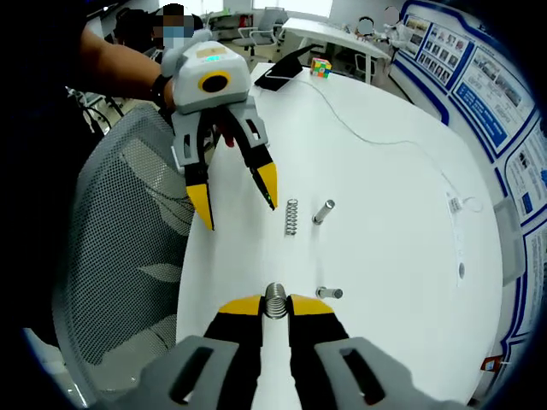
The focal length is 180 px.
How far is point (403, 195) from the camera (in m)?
0.303
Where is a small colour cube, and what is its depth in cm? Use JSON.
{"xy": [320, 68], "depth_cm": 44.8}
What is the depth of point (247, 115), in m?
0.172
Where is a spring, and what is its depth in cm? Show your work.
Location: (291, 213)
Edges: (290, 234), (292, 199)
Size in the image = sqrt((292 - 290)**2 + (234 - 199)**2) = 35 px
Real size ~ 5.3 cm
Distance = focal length * real size / size in the image = 180 * 5.3 / 35 = 27.3 cm
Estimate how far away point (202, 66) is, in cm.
9.7
